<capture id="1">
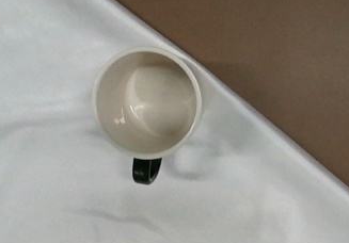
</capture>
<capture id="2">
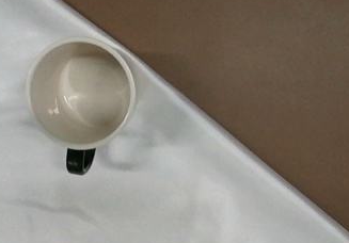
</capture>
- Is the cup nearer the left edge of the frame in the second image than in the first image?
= yes
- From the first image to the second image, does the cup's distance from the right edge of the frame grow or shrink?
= grow
